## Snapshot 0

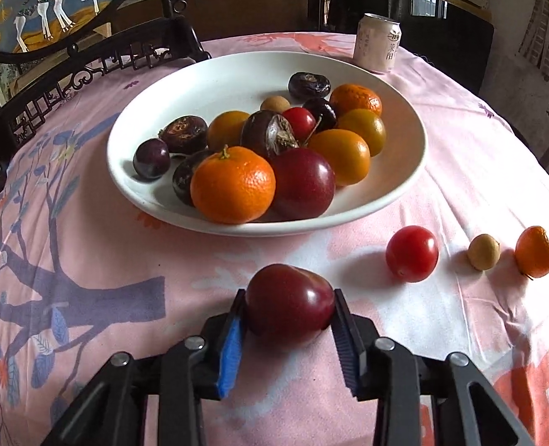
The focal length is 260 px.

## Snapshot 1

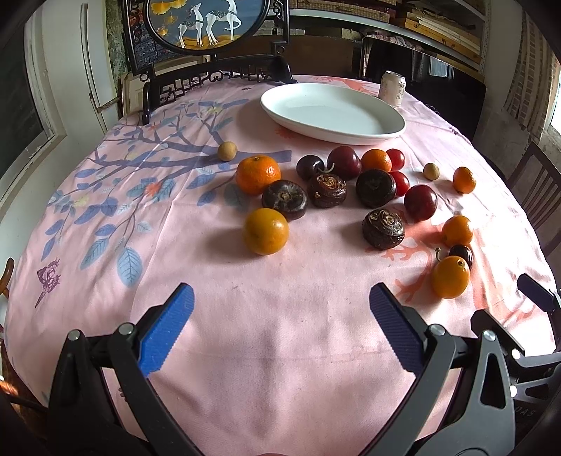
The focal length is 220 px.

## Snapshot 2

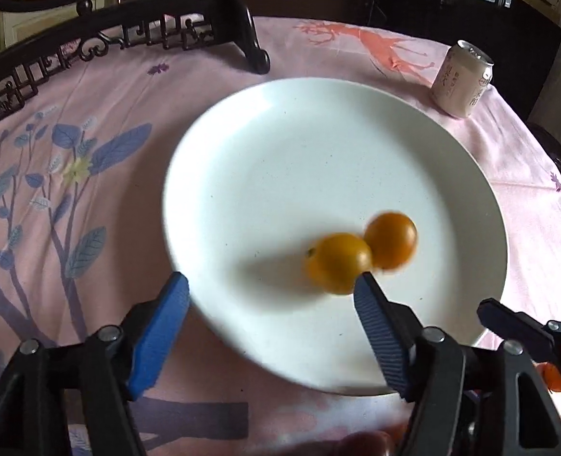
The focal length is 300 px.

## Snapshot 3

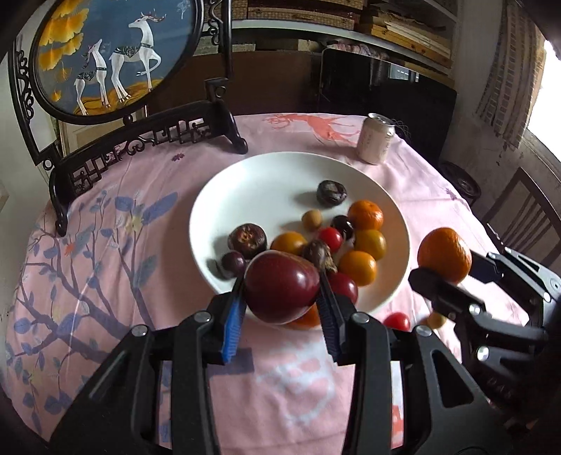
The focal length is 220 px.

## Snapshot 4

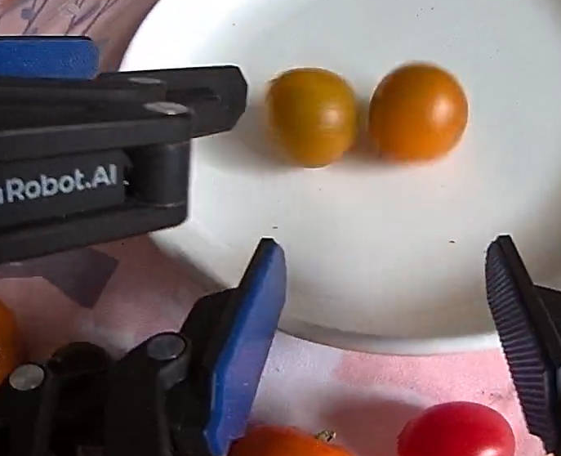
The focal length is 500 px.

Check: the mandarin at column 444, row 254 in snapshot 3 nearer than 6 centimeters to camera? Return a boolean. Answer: false
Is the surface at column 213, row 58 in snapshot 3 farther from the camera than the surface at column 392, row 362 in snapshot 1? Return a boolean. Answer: true
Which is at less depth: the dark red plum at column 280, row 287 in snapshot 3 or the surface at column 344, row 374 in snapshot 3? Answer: the dark red plum at column 280, row 287 in snapshot 3
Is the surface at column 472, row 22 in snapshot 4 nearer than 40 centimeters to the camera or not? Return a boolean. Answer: true
